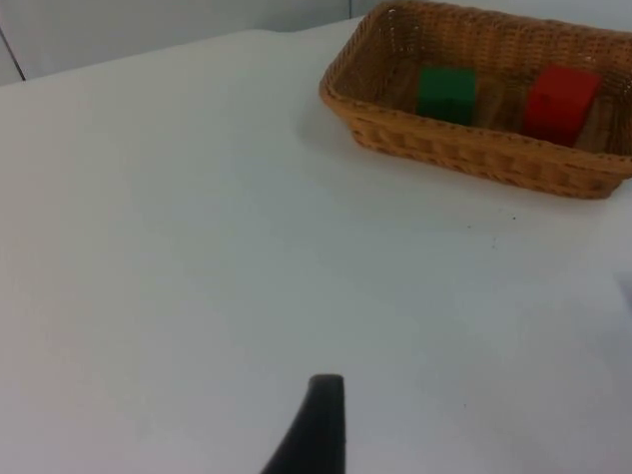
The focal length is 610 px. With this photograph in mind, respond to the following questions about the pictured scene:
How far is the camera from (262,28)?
2.468ft

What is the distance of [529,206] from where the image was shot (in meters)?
0.54

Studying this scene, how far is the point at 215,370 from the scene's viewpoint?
0.45 meters

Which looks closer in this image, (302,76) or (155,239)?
(155,239)

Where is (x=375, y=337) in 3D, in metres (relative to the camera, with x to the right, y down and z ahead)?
(0.045, 0.075, 0.456)

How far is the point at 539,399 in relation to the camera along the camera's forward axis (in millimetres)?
419

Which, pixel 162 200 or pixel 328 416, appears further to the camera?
pixel 162 200

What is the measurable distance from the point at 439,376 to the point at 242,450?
14.6 centimetres

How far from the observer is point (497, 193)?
1.800ft

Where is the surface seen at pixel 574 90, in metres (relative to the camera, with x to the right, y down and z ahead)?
(0.224, -0.127, 0.537)

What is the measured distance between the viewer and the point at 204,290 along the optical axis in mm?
493

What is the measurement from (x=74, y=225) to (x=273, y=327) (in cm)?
21.4

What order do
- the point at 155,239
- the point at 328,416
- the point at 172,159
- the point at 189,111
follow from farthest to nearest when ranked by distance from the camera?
the point at 189,111 → the point at 172,159 → the point at 155,239 → the point at 328,416

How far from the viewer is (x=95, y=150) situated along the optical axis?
2.013 feet

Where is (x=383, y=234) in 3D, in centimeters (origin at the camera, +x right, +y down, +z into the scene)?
(5.8, -0.3, 52.3)

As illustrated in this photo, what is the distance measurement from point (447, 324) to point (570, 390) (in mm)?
94

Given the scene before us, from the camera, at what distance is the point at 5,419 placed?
0.43 m

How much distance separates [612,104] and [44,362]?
55.7 cm

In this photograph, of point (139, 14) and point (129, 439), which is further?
point (139, 14)

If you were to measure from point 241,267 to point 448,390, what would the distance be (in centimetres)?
19.2

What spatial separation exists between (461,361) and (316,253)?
148 mm

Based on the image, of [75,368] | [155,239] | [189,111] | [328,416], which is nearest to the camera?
[328,416]

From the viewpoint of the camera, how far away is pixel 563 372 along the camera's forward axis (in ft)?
1.42
